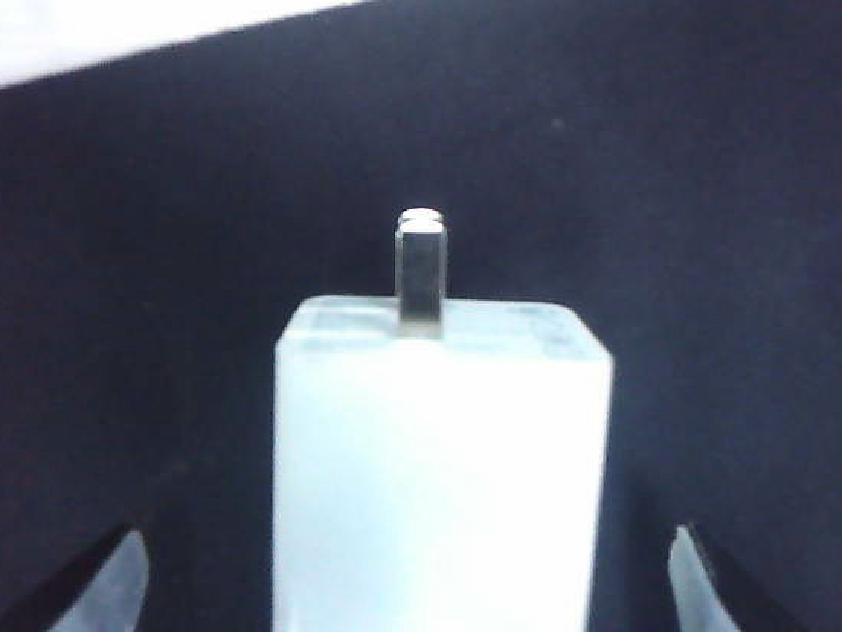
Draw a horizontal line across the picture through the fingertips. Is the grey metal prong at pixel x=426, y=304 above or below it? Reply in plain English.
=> In the picture, the grey metal prong at pixel x=426, y=304 is above the fingertips.
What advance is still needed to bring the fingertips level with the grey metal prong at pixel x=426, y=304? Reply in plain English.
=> In the pointing direction, the distance still to close between the jaws and the grey metal prong at pixel x=426, y=304 is 0.7 in.
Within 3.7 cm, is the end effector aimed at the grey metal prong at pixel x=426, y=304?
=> Yes.
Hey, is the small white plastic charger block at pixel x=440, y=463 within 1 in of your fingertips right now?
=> Yes.
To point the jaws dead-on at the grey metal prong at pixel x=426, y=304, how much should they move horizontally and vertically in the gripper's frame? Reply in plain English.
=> The in-plane displacement from the gripper axis to the grey metal prong at pixel x=426, y=304 amounts to 0.1 in to the right and 1.0 in up.
